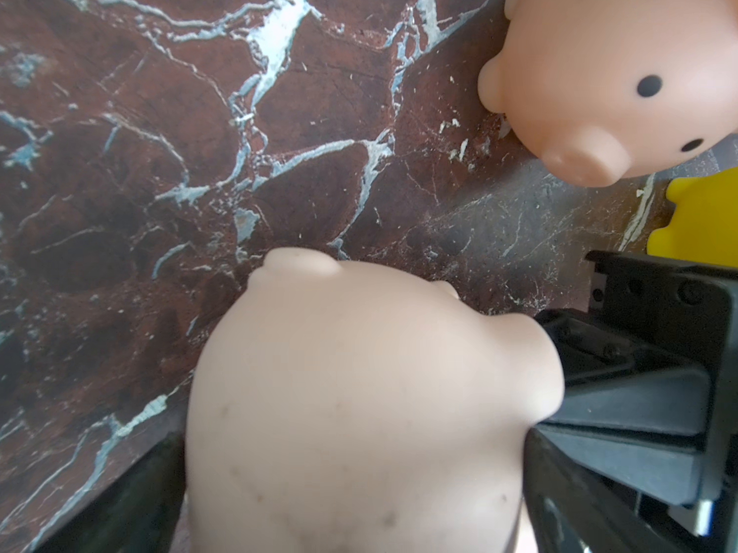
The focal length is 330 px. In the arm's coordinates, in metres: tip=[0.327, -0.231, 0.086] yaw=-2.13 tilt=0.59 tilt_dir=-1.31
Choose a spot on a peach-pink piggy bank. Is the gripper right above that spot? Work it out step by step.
Peach-pink piggy bank: at (647, 59)
Where the gripper would land: (351, 443)
Offset right in the image ~ 0.108 m
Offset up in the image ~ 0.115 m
Image right, in the arm's axes = (cos(yaw), sin(yaw)) = (cos(-2.13), sin(-2.13)) = (-0.531, -0.848)
Image up, in the arm's axes = (-sin(yaw), cos(yaw)) = (0.848, -0.531)
Move = offset right * image right + offset up * image up = 0.108 * (-0.531, -0.848) + 0.115 * (0.848, -0.531) = (0.040, -0.153) m
Target = tip + move = (0.327, -0.231) + (0.040, -0.153) = (0.367, -0.384) m
Length of the move = sqrt(0.040**2 + (-0.153)**2) = 0.158 m
Lined up (within 0.02 m)? 0.158 >= 0.02, so no
